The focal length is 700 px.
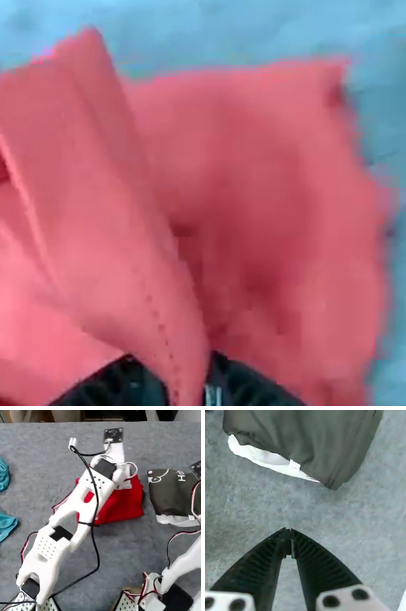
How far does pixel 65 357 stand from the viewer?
17.9 cm

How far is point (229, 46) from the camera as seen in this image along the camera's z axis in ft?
0.734

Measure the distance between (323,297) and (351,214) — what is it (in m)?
0.024

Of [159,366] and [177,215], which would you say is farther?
[177,215]

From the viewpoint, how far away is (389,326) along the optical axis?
221mm

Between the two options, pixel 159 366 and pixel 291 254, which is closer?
pixel 159 366

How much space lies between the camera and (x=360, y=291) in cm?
18.7

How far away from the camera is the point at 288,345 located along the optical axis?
0.180 metres

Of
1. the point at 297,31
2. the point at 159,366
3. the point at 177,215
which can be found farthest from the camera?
the point at 297,31

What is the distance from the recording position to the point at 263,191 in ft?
0.613

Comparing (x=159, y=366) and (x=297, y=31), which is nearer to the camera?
(x=159, y=366)

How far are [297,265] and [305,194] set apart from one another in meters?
0.019

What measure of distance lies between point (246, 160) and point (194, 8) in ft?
0.203

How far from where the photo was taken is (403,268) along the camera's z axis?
22.0cm

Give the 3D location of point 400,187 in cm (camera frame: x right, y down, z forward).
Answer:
(6.2, -0.5, 22.2)

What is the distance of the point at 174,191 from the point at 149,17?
66 mm

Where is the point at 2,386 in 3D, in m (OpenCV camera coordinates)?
(-0.052, 0.048, 0.180)

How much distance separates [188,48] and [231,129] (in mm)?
44

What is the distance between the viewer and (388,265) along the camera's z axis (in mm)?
219

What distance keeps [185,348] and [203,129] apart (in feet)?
0.261

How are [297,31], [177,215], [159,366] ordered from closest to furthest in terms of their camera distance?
[159,366] → [177,215] → [297,31]

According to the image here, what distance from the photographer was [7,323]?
18.2cm

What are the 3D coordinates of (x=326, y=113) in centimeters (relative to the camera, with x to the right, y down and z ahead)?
(3.4, -2.4, 19.3)
